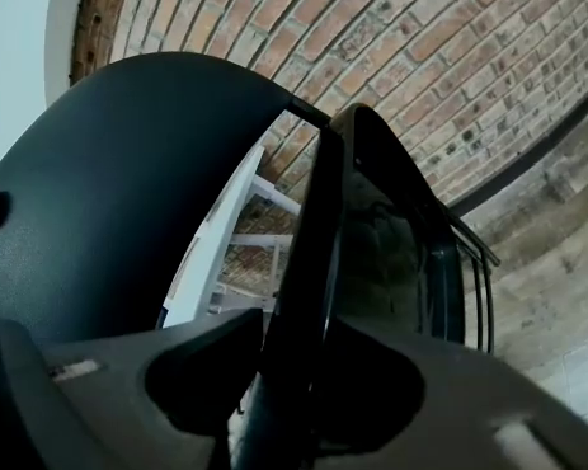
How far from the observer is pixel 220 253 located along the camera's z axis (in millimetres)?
287

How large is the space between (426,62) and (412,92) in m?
0.079

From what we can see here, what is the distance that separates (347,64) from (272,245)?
1.525ft

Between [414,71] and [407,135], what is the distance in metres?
0.170

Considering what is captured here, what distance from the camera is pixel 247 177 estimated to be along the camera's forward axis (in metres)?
0.409

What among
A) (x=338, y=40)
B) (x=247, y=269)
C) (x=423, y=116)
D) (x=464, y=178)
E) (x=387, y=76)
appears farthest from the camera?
(x=247, y=269)

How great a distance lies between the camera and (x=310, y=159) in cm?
53.3

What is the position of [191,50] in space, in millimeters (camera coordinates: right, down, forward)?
(-244, -428, 297)

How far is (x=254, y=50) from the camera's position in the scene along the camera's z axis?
1.008ft

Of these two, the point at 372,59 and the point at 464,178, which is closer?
the point at 372,59

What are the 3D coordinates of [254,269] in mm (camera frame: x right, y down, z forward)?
(-231, 208, 1120)

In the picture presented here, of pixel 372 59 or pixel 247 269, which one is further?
pixel 247 269

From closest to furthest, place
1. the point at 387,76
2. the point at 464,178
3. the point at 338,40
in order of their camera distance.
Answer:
1. the point at 338,40
2. the point at 387,76
3. the point at 464,178

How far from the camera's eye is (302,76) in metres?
0.354

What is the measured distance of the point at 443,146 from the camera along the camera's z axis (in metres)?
0.448

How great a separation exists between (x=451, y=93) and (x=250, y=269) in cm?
117.2

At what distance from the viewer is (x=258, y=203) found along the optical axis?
693 millimetres

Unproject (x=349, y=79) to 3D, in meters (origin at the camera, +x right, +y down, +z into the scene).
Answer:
(0.131, -0.352, 0.348)

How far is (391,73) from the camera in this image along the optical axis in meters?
0.322

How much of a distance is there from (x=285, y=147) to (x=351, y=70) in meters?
0.264

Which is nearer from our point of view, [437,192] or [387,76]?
[387,76]

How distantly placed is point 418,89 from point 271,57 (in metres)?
0.360

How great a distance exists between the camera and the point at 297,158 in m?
0.532
